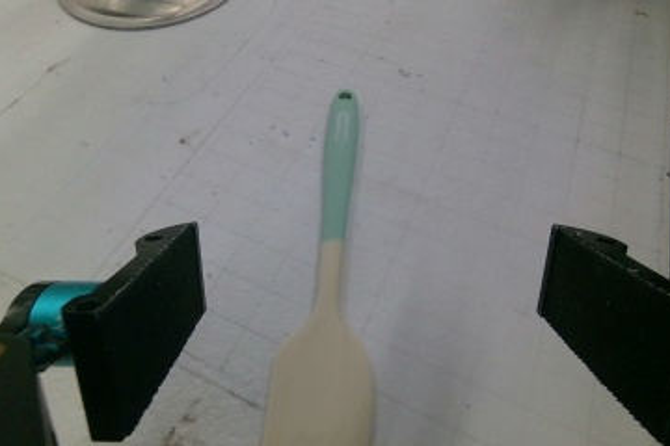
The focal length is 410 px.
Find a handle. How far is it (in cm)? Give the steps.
Location: (343, 114)
Edge pixels: (324, 164), (353, 167)
Size in pixels = sqrt((353 - 324)^2 + (167 - 164)^2) = 29 px
True size: about 1.7 cm
Depth = focal length * true size / size in pixels = 410 * 1.7 / 29 = 24.0 cm
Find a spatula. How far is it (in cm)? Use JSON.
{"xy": [319, 411], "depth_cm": 16.0}
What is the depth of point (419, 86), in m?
0.259
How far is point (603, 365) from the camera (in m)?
0.076
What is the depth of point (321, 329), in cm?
17.7
